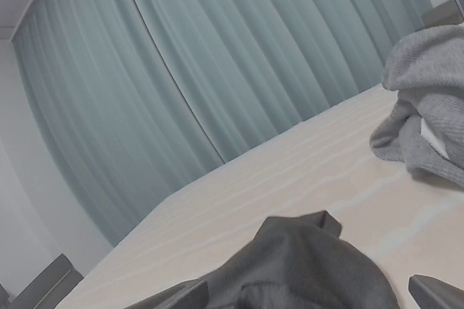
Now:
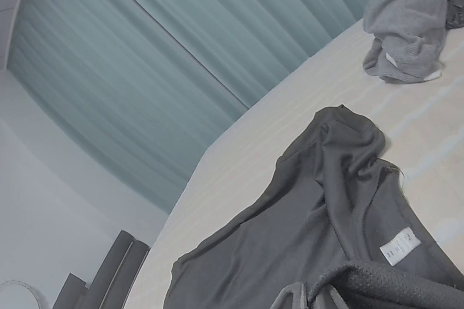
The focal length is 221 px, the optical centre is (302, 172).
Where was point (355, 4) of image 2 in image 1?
[362, 76]
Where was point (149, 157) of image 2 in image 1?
[110, 185]
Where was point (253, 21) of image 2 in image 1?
[253, 71]
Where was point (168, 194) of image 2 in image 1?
[120, 229]
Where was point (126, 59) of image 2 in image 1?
[116, 74]
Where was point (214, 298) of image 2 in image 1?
out of view
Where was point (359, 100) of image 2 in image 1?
[357, 203]
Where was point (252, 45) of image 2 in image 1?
[245, 96]
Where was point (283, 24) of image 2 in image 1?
[282, 82]
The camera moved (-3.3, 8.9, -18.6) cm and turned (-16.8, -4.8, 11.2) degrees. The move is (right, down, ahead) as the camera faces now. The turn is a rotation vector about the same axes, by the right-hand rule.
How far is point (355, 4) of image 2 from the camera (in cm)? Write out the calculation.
Same point in image 1: (362, 76)
Lens distortion: too large to triangulate
Estimated depth ≈ 117.4 cm
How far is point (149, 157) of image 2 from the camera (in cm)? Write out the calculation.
Same point in image 1: (110, 185)
Lens distortion: too large to triangulate
Estimated depth ≈ 183.2 cm
